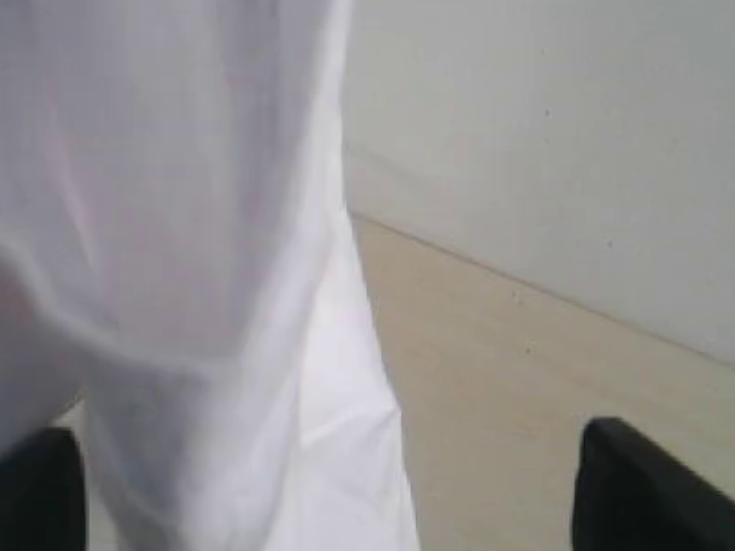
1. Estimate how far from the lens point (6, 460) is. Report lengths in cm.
Depth: 10.2 cm.
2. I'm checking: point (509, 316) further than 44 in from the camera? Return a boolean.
false
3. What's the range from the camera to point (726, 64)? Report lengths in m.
Close to 0.408 m.
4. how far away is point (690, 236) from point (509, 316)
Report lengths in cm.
About 10.6 cm, straight-line.
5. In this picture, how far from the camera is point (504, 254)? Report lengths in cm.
Around 53.7 cm.
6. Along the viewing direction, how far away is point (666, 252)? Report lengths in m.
Close to 0.474 m.
